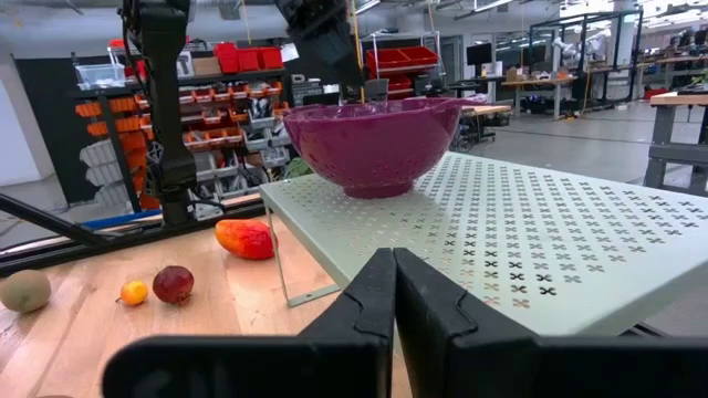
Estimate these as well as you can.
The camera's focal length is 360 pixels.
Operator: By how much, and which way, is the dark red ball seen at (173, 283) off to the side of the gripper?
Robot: That's 24.4 cm left.
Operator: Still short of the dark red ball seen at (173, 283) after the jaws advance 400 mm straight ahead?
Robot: no
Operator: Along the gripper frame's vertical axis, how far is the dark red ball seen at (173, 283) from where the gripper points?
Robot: Move the gripper 20.0 cm down.
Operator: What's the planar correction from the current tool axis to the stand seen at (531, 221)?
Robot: You'd move 9.8 cm right and 3.4 cm down.
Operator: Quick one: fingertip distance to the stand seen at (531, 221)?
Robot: About 15.1 cm from the stand seen at (531, 221).
